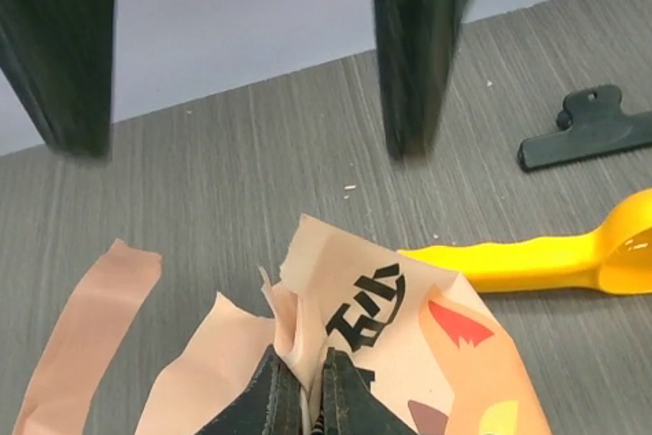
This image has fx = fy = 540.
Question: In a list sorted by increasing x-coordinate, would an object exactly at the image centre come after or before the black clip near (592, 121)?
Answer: before

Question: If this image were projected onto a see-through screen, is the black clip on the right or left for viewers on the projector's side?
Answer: right

